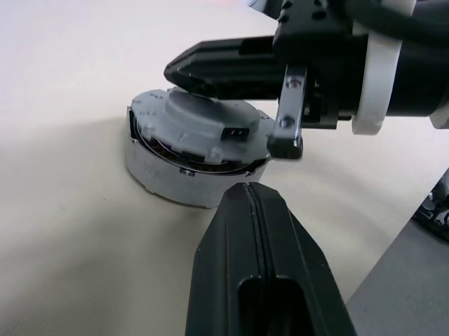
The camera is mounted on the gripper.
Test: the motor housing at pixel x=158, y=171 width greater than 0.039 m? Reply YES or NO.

YES

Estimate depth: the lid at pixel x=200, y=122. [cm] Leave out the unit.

14.7

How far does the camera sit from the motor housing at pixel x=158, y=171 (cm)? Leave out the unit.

14.8

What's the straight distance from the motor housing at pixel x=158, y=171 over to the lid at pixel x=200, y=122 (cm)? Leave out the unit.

3.4

